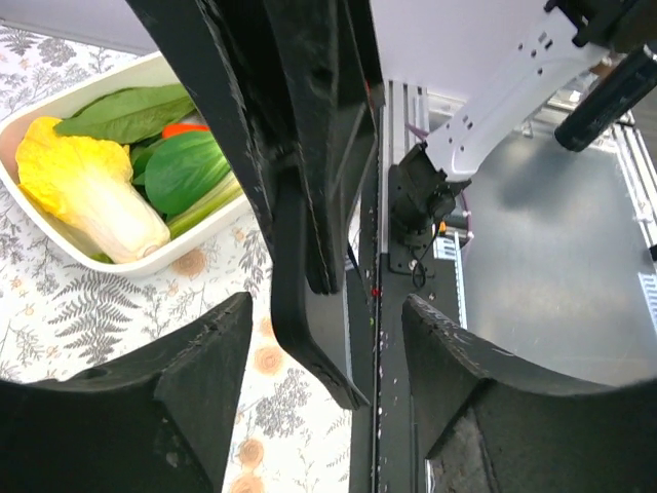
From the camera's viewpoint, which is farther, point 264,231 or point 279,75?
point 264,231

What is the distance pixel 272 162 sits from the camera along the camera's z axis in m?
0.148

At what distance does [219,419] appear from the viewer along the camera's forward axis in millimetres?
106

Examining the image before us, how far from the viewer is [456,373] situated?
86mm

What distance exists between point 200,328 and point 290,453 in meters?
0.414

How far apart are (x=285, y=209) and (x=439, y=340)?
7.5 cm

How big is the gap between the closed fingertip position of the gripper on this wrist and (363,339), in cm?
40.7

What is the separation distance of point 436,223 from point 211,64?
0.533 metres

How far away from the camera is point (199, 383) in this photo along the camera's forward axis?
0.297ft

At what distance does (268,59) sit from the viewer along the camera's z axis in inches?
5.07

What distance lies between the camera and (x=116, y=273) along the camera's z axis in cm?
43.8

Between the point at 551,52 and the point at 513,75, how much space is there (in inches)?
1.54

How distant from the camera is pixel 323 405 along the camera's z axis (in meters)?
0.489

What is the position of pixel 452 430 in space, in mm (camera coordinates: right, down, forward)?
(27, 40, 89)

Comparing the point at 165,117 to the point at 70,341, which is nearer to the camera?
the point at 70,341

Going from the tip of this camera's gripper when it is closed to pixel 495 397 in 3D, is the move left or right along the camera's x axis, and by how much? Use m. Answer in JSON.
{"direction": "right", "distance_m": 0.030}

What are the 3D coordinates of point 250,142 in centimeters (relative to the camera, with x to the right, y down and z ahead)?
(-2.7, -3.8, 13.9)

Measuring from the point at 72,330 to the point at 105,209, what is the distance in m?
0.154

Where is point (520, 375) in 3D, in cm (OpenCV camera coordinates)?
(3.7, 2.4, 7.7)

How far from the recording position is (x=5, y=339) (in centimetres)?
45.3

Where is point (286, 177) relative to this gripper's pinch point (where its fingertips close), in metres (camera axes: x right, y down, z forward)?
(-0.015, -0.048, 0.006)

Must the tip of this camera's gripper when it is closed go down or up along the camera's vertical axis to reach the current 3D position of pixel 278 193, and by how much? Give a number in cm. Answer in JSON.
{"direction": "up", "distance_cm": 4.1}

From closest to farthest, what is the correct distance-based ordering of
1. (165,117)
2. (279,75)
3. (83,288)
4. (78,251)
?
(279,75), (78,251), (83,288), (165,117)

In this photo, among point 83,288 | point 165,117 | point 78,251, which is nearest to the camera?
point 78,251

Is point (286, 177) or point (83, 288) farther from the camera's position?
point (83, 288)

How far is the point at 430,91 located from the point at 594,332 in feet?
1.718

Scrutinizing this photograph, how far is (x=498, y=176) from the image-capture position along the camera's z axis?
72.8 centimetres
